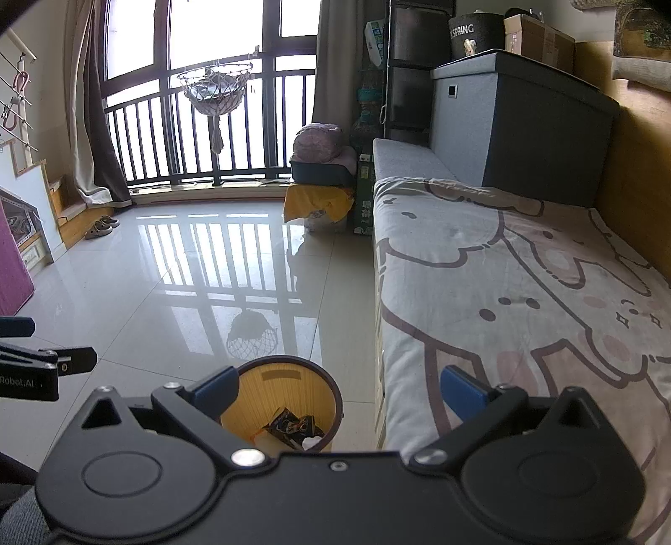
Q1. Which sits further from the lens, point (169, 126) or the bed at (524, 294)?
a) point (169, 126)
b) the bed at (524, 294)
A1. a

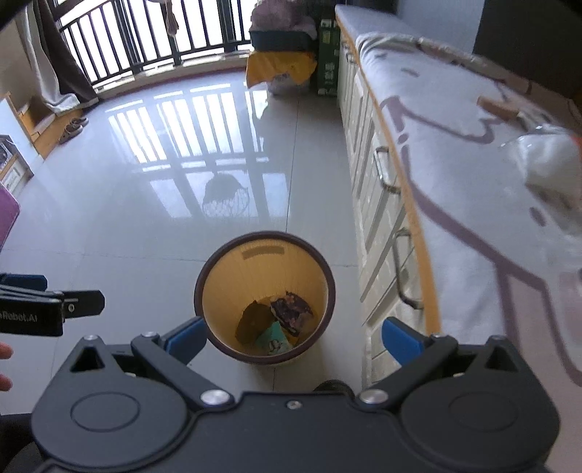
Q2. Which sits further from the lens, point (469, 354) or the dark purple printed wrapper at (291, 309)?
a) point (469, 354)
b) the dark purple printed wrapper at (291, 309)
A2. b

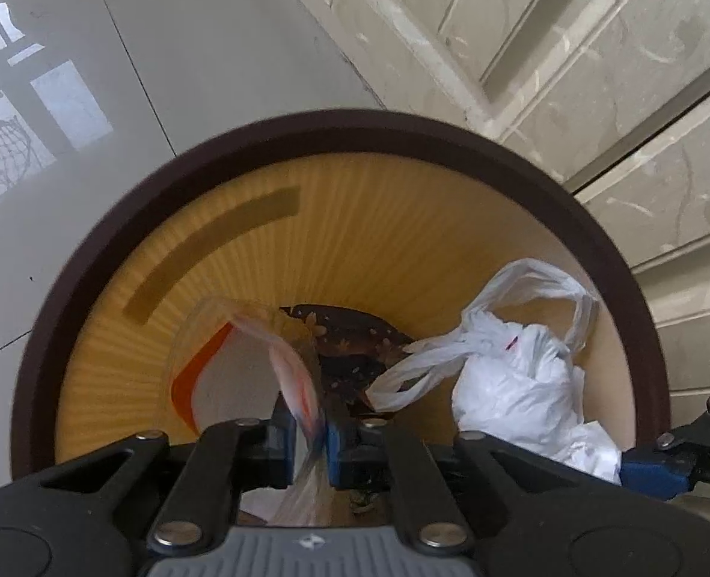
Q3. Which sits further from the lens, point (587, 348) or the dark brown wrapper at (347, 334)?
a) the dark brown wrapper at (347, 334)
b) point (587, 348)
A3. a

